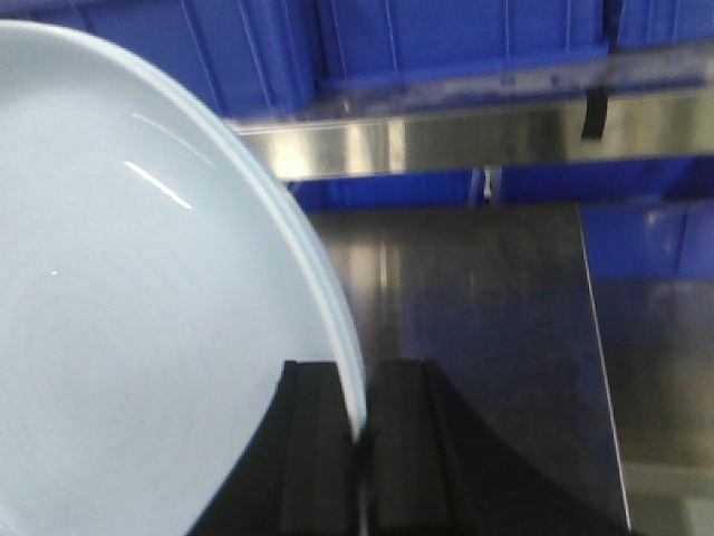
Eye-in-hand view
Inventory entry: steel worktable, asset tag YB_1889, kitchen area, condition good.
[request] Which is farther out, the spot at [61, 459] or the spot at [287, 292]?
[reply] The spot at [61, 459]
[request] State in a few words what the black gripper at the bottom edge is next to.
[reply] A white round plate
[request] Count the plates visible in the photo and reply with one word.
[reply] One
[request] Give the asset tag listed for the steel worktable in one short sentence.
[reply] The asset tag of the steel worktable is YB_1889.
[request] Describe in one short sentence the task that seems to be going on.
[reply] A gripper seems to be holding or moving a white plate.
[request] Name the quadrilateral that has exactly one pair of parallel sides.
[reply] A trapezoid (trapezium in British English)
[request] How much distance lies between the spot at [394, 59] and the plates seen at [135, 290], point to point?
[reply] Approx. 553 millimeters
[request] Is the spot at [394, 59] nearer the camera than the plates seen at [135, 290], or is it the reverse?
[reply] The plates seen at [135, 290]
